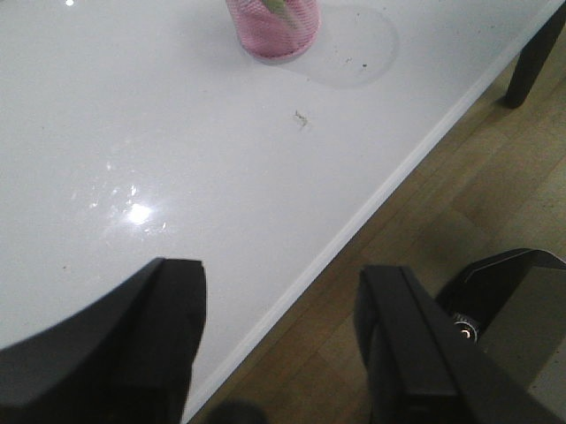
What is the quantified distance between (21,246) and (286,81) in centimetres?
27.5

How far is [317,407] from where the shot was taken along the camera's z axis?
1002 millimetres

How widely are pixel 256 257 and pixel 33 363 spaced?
27.7cm

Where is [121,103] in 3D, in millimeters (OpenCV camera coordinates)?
(-155, -85, 418)

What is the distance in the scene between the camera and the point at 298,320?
3.530 feet

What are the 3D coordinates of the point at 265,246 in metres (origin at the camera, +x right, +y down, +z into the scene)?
(-0.014, 0.043, 0.346)

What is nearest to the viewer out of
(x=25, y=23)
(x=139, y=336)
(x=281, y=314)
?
(x=139, y=336)

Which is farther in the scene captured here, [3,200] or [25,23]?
[25,23]

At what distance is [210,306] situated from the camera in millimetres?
336

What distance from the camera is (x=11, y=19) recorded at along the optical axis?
1.582 feet

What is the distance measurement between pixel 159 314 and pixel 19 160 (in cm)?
39.7

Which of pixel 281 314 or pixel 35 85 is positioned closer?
pixel 281 314

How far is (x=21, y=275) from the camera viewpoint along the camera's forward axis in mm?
373

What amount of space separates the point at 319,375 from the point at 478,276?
1.406ft

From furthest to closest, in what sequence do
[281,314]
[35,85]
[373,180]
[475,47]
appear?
1. [35,85]
2. [475,47]
3. [373,180]
4. [281,314]

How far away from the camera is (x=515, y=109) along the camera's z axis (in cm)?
116.8

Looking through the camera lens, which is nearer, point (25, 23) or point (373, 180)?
point (373, 180)

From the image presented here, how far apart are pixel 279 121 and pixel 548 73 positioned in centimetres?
111.3

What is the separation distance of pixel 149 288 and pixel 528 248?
3.571 feet

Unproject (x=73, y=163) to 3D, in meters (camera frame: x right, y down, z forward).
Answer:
(-0.194, -0.026, 0.403)

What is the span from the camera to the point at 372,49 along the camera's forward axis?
391 mm

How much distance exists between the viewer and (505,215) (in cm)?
108.1

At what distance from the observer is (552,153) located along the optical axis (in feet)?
3.65
